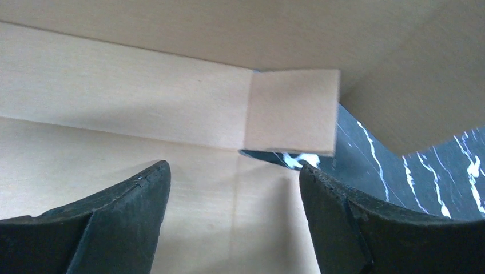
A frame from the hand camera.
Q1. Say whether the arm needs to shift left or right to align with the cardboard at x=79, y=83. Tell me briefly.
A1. Left!

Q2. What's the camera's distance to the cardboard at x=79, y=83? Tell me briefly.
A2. Maybe 15.5 centimetres.

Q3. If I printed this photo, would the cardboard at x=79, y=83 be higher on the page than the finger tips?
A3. Yes.

